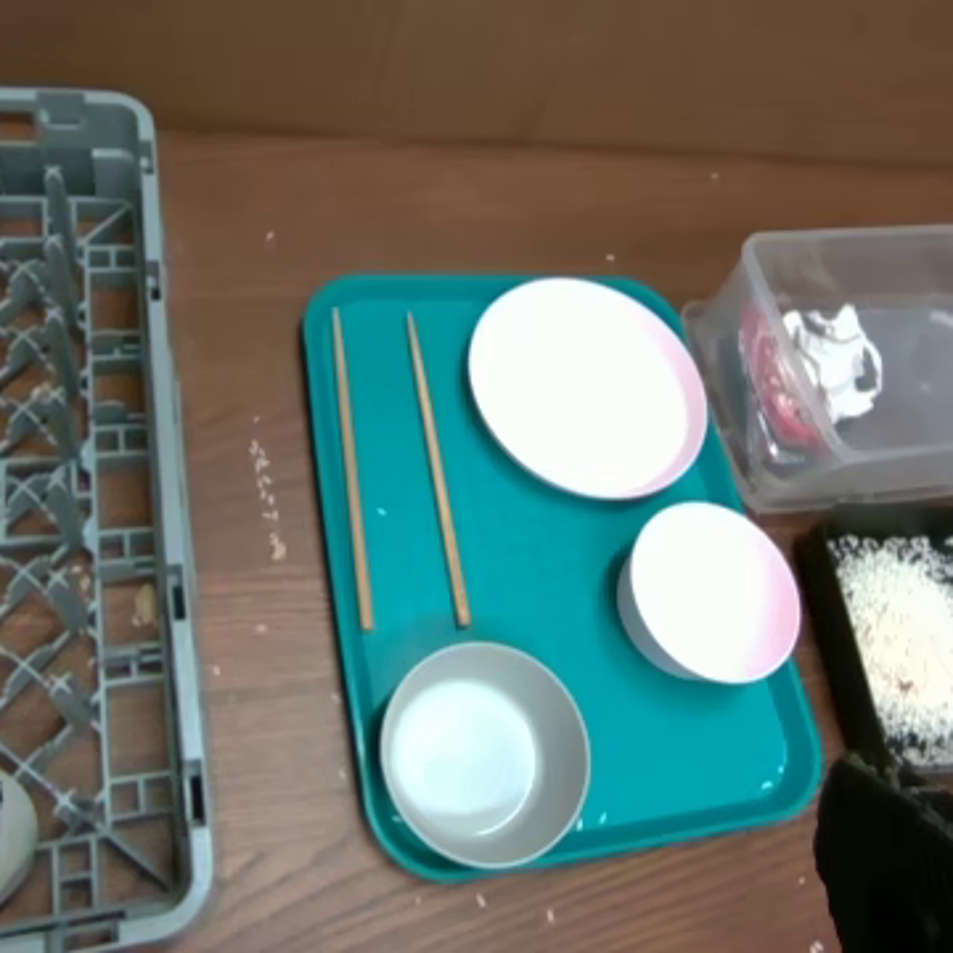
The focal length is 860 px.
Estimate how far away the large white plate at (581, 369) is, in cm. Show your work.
True size ≈ 18.5 cm
Opposite edges: (475, 332), (700, 444)
Size in the image = sqrt((700 - 475)^2 + (444 - 332)^2) = 251 px
Distance = focal length * true size / size in the image = 860 * 18.5 / 251 = 63.4 cm
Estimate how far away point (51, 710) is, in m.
0.473
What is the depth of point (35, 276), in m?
0.556
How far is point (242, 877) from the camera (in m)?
0.466
